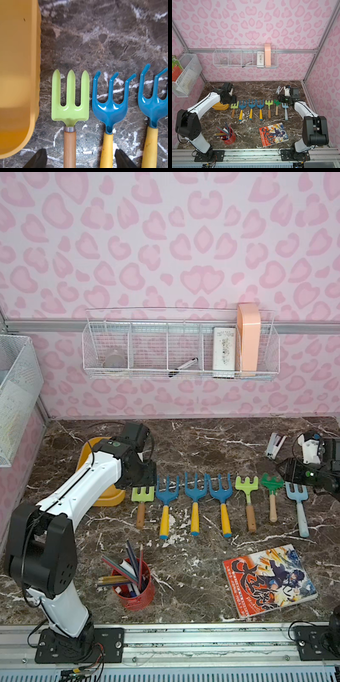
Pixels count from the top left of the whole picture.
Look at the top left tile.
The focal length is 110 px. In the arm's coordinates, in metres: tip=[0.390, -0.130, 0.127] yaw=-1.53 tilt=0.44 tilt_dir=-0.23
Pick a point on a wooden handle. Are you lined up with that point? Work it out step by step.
Wooden handle: at (69, 152)
Spot straight below the gripper: (74, 121)
Offset right in the image ~ -0.008 m
Offset up in the image ~ -0.047 m
Image right, in the arm's axes = (cos(yaw), sin(yaw)) = (cos(-1.53), sin(-1.53)) = (0.041, -0.999)
Image up, in the arm's axes = (-sin(yaw), cos(yaw)) = (0.999, 0.041)
Move = offset right * image right + offset up * image up = -0.008 * (0.041, -0.999) + (-0.047) * (0.999, 0.041) = (-0.047, 0.006) m
New position = tip + move = (0.390, -0.130) + (-0.047, 0.006) = (0.343, -0.124) m
Length of the move = sqrt((-0.047)**2 + 0.006**2) = 0.047 m
Lined up (within 0.02 m)? 0.047 >= 0.02, so no
